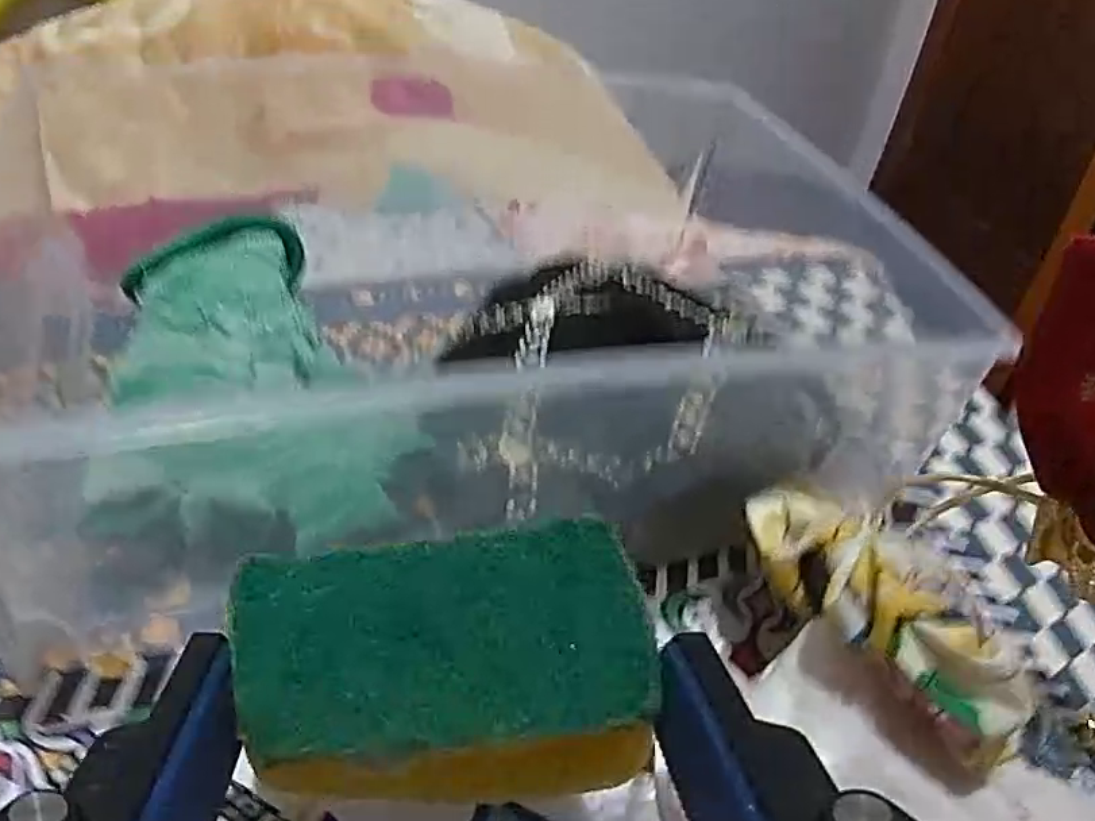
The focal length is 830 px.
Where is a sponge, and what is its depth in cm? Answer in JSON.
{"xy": [486, 662], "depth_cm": 11.2}
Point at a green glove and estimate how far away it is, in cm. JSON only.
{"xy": [223, 320], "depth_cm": 20.3}
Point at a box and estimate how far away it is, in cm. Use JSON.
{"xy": [425, 187], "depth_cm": 28.0}
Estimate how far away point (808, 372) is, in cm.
16.3
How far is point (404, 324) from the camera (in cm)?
26.8
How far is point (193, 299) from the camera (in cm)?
20.7
